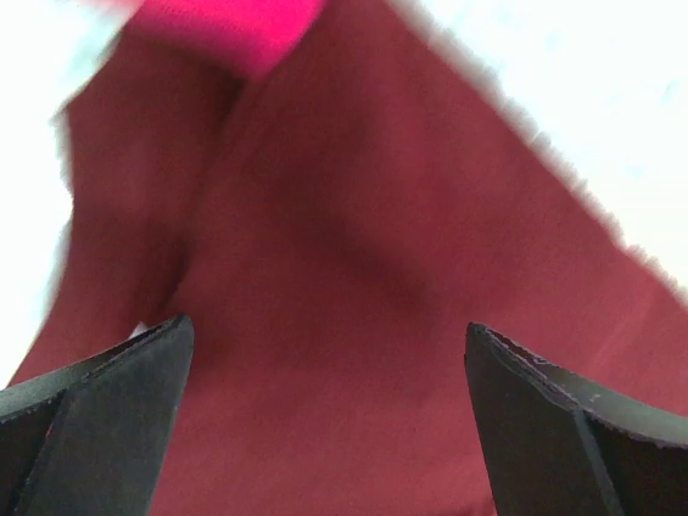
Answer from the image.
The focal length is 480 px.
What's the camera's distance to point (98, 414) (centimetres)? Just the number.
9.4

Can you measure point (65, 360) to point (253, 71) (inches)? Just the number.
4.2

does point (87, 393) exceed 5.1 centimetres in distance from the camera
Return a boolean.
True

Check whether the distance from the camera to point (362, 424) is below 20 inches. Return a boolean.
True

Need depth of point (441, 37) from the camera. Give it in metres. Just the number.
0.146

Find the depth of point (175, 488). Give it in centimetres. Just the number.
17.5

